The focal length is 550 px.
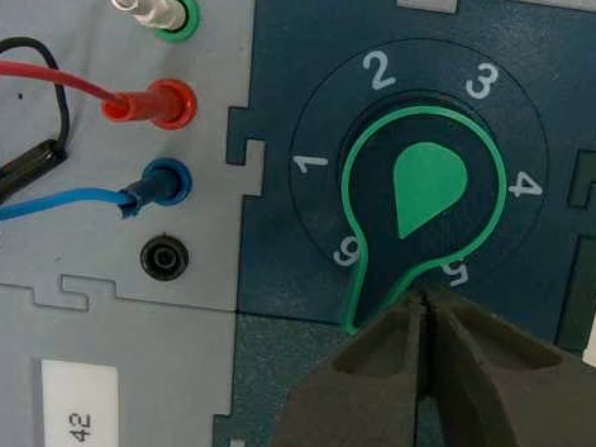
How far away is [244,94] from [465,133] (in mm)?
62

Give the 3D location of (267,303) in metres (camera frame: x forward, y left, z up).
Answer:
(0.172, 0.008, -0.024)

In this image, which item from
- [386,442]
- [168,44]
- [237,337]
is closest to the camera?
[386,442]

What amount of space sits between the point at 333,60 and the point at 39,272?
0.109 meters

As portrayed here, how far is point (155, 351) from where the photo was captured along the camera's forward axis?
0.182 metres

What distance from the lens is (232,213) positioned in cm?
16.5

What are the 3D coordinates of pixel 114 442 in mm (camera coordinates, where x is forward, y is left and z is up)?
(195, 60, -73)

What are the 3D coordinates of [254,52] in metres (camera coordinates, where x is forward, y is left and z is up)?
(0.152, 0.011, 0.046)

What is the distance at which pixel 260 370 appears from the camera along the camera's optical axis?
0.179 m

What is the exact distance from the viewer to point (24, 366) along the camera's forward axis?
0.190m

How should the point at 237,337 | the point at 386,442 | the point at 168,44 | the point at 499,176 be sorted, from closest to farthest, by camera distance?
the point at 386,442, the point at 499,176, the point at 168,44, the point at 237,337

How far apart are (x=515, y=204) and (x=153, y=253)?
10.7 centimetres

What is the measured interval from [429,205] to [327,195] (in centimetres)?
3.5

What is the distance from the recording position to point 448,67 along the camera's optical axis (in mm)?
144

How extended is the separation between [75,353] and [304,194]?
0.091 meters

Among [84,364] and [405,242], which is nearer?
[405,242]

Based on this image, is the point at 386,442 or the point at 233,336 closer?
the point at 386,442

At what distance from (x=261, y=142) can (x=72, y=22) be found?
59mm

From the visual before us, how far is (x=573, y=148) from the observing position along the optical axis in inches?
5.69

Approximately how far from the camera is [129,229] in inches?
6.76

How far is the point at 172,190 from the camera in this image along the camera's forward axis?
0.530 ft

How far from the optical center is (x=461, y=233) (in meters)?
0.137

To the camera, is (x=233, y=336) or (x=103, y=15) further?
(x=233, y=336)
